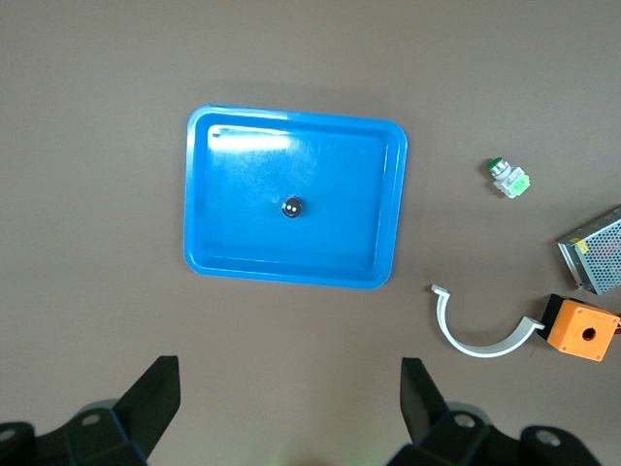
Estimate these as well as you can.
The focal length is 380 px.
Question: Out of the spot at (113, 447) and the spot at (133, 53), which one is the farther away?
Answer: the spot at (133, 53)

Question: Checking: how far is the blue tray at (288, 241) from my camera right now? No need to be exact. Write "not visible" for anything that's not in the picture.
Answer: around 62 cm

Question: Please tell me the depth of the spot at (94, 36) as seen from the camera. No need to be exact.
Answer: around 57 cm

